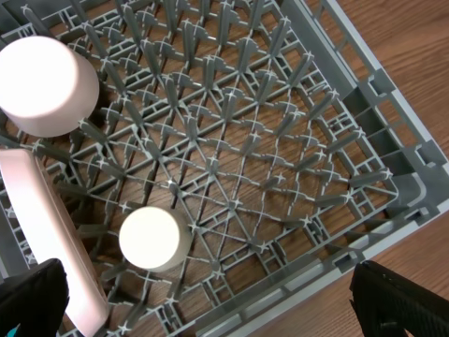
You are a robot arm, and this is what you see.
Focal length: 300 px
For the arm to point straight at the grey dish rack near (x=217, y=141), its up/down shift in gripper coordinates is 0.067 meters down.
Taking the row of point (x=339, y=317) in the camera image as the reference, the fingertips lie above it.
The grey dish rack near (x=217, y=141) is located 0.318 meters from the end effector's fingertips.
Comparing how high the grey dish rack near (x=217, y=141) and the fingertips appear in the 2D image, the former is higher.
